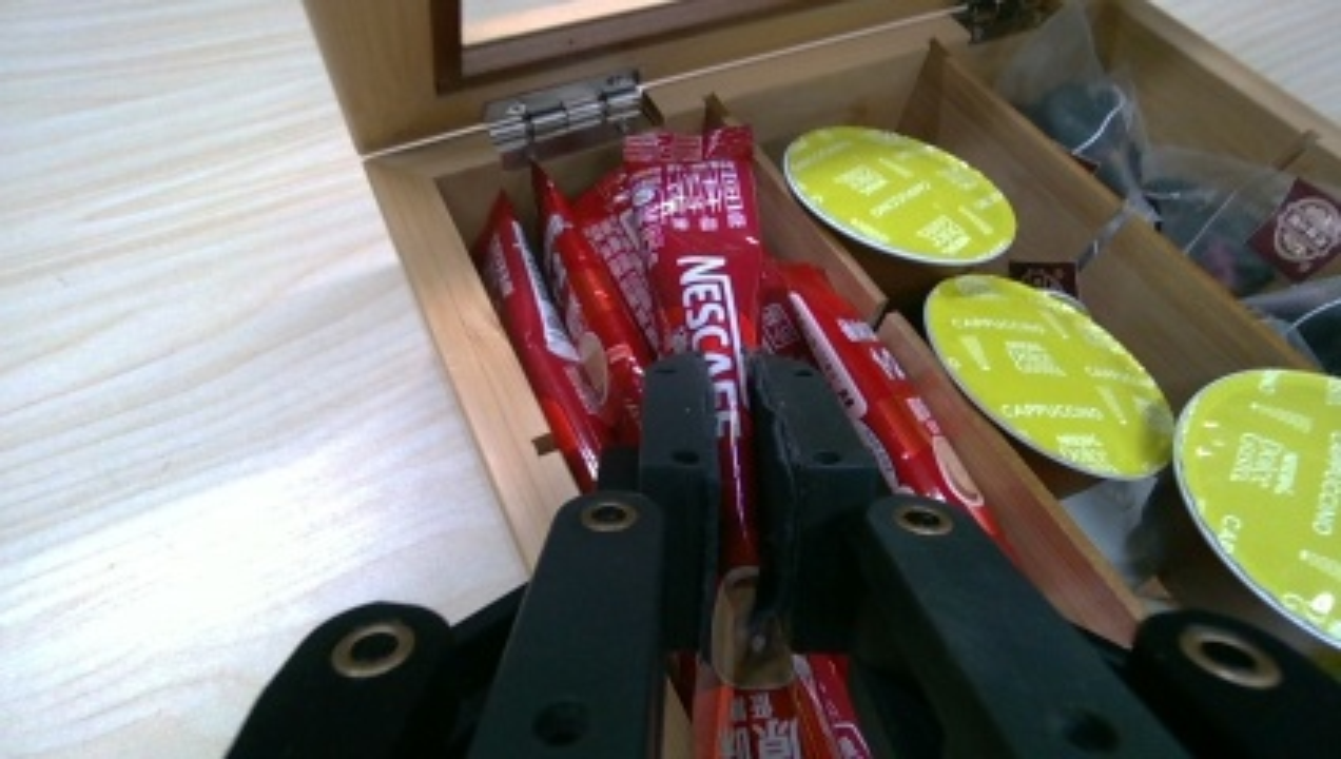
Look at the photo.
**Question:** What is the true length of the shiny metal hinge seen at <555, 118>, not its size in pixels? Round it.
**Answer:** Somewhere around 4 centimetres.

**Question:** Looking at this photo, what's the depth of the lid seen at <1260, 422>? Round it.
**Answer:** Maybe 12 centimetres.

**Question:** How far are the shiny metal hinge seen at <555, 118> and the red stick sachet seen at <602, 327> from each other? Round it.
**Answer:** Somewhere around 5 centimetres.

